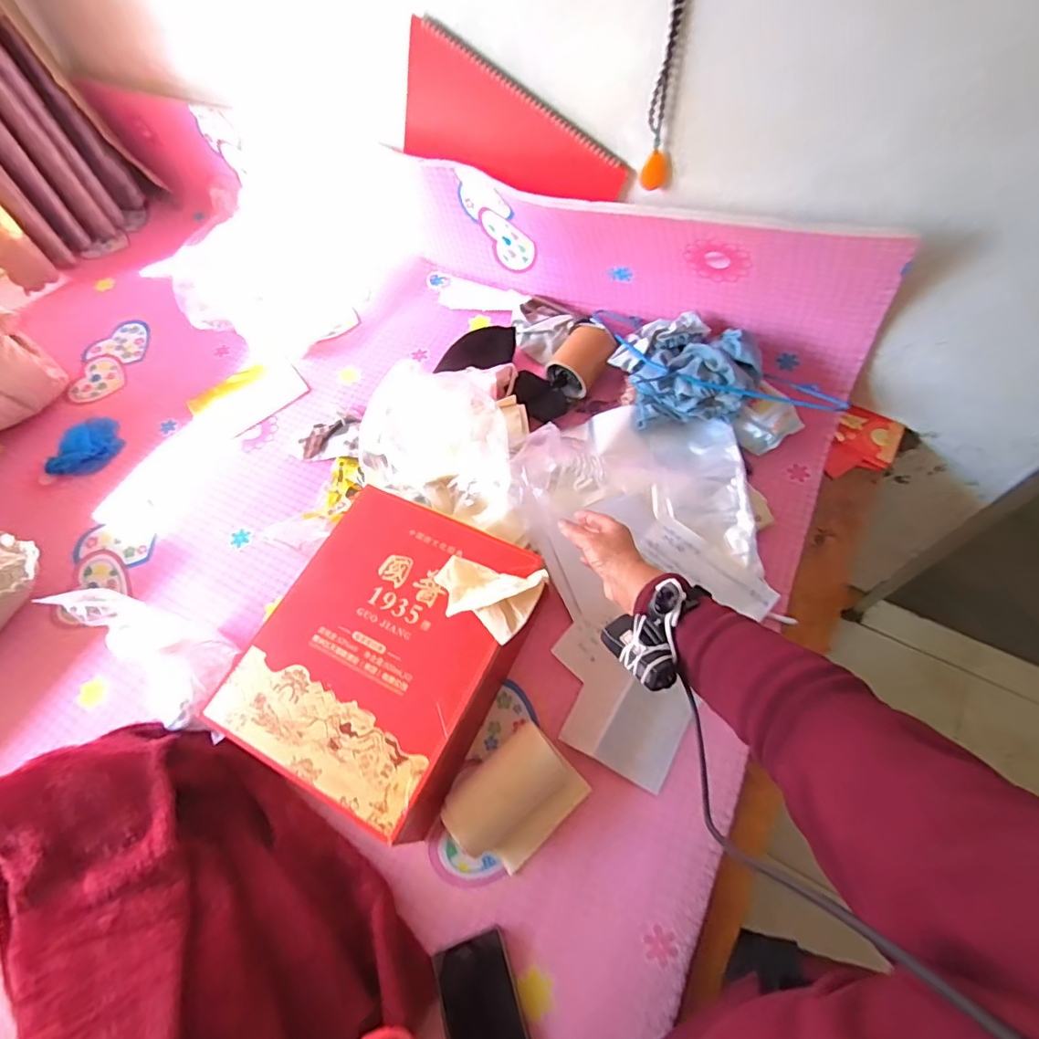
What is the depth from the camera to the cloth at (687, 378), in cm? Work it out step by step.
Opposite edges: (612, 362), (761, 362)
Physical span across the view ≈ 23.3 cm
Span in the image = 761 − 612 = 149 px
Focal length ≈ 530 px
Depth = focal length × physical span / span in the image = 530 × 23.3 / 149 = 82.9 cm
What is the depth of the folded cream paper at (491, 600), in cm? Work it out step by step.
Opposite edges: (441, 568), (531, 616)
Physical span across the view ≈ 11.8 cm
Span in the image = √((531 − 441)² + (616 − 568)²) = 102 px
Depth = focal length × physical span / span in the image = 530 × 11.8 / 102 = 61.3 cm
